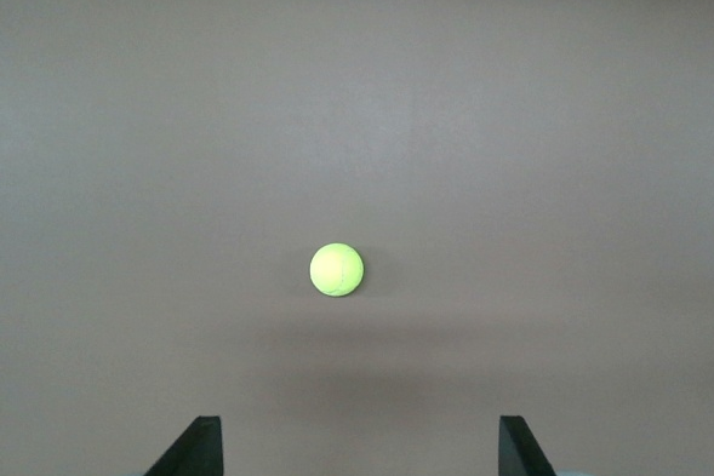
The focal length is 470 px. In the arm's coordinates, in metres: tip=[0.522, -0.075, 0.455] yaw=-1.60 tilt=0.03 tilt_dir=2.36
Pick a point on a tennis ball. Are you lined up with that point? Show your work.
Tennis ball: pixel (335, 265)
Spot straight below the gripper: (392, 254)
Error right in the image ≈ -0.068 m
Error up in the image ≈ -0.006 m
Image right, in the arm's axes = (cos(yaw), sin(yaw)) = (cos(-1.60), sin(-1.60)) = (-0.029, -1.000)
Image up, in the arm's axes = (-sin(yaw), cos(yaw)) = (1.000, -0.029)
Move = error right × image right + error up × image up = -0.068 × (-0.029, -1.000) + (-0.006) × (1.000, -0.029) = (-0.004, 0.068) m
Target = tip + move = (0.522, -0.075) + (-0.004, 0.068) = (0.518, -0.007) m
Distance to move = √((-0.004)² + 0.068²) = 0.068 m
Lined up (within 0.02 m)? 0.068 ≥ 0.02, so no
